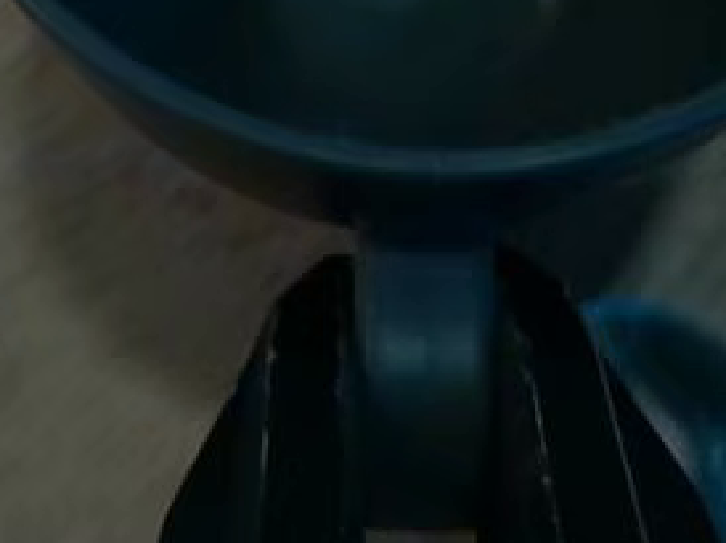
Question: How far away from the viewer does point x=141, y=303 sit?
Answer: about 166 mm

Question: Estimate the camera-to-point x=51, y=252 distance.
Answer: about 170 mm

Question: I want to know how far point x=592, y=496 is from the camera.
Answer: about 75 mm

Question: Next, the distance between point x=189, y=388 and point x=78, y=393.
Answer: about 17 mm

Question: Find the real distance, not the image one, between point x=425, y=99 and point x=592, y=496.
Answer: about 89 mm

